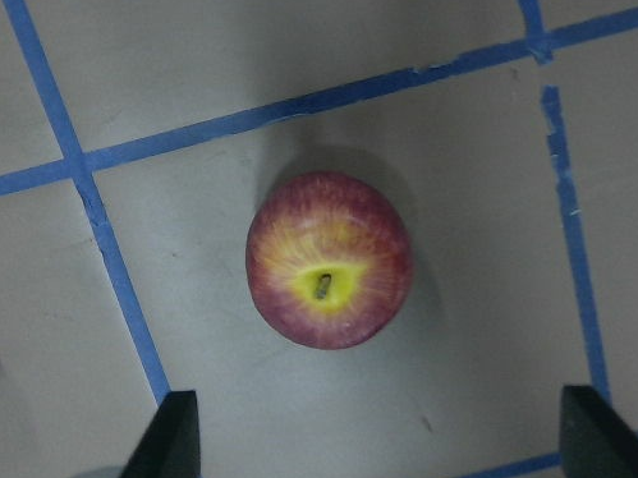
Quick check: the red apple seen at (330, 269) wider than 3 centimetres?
yes

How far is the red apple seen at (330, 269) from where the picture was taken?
~24.9 centimetres

